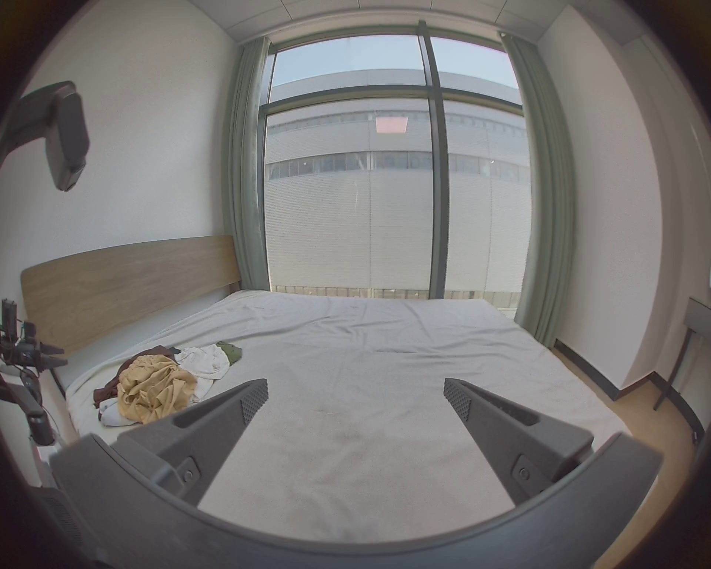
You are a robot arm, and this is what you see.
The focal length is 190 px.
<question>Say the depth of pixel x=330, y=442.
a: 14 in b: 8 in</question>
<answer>a</answer>
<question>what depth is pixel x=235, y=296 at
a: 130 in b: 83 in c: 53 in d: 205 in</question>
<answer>c</answer>
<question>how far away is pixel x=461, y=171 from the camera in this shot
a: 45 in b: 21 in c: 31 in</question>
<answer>a</answer>
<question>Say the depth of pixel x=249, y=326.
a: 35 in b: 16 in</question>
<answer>a</answer>
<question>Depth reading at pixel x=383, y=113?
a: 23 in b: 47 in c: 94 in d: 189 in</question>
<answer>b</answer>
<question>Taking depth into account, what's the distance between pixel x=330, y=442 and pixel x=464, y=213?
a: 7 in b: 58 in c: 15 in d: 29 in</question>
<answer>b</answer>
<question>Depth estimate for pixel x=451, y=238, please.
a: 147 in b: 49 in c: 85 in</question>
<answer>b</answer>
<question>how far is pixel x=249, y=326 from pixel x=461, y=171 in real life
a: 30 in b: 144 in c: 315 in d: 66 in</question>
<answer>d</answer>
